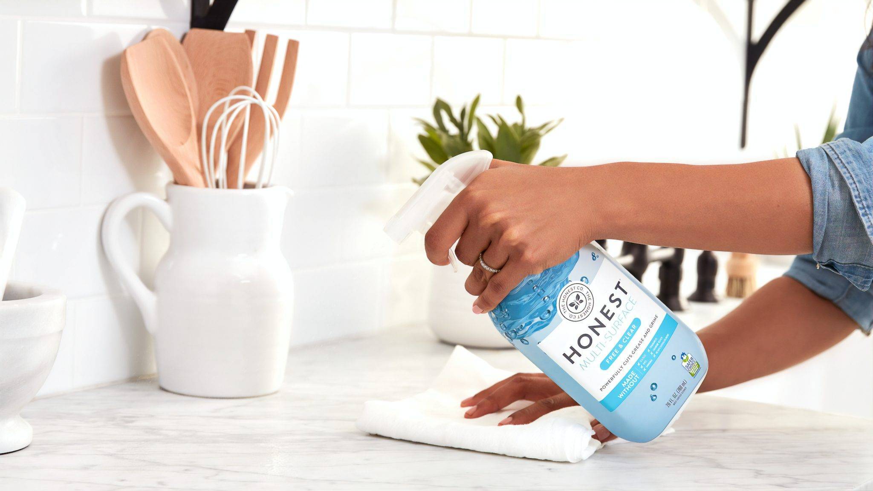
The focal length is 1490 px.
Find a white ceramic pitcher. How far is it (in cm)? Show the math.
Position in the image: (214, 288)
Opposite edges: (193, 188), (235, 397)
Size in the image = √((235 - 193)² + (397 - 188)²) = 213 px
True size ≈ 18.8 cm
Distance from the camera = focal length · true size / size in the image = 1490 · 18.8 / 213 = 131.5 cm
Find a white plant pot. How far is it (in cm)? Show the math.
Position in the image: (459, 312)
Opposite edges: (434, 266), (483, 347)
Size in the image = √((483 - 434)² + (347 - 266)²) = 95 px
True size ≈ 10.0 cm
Distance from the camera = focal length · true size / size in the image = 1490 · 10.0 / 95 = 156.8 cm
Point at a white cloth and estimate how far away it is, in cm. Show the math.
Position in the image: (484, 430)
Opposite edges: (368, 402), (610, 442)
Size in the image = √((610 - 368)² + (442 - 402)²) = 245 px
True size ≈ 19.8 cm
Distance from the camera = focal length · true size / size in the image = 1490 · 19.8 / 245 = 120.4 cm
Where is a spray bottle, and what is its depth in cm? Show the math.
Position in the image: (581, 323)
Opposite edges: (422, 184), (683, 406)
Size in the image = √((683 - 422)² + (406 - 184)²) = 343 px
True size ≈ 25.5 cm
Distance from the camera = focal length · true size / size in the image = 1490 · 25.5 / 343 = 110.8 cm
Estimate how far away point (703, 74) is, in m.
2.08
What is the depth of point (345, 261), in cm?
157.6
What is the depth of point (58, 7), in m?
1.26
